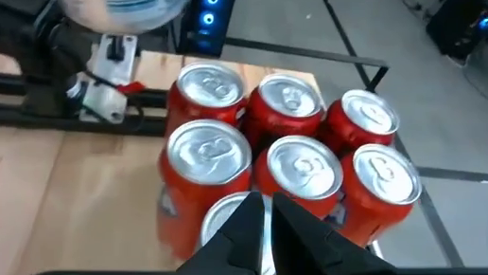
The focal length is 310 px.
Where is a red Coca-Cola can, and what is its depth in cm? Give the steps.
Position in the image: (207, 89)
Edges: (168, 102), (243, 89)
Size in pixels = √((243 − 168)² + (102 − 89)²) = 76 px
Physical size ≈ 6.2 cm
Distance = focal length × physical size ÷ size in pixels = 310 × 6.2 ÷ 76 = 25.3 cm
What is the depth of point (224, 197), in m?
0.17
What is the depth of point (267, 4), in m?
2.60
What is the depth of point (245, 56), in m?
2.03
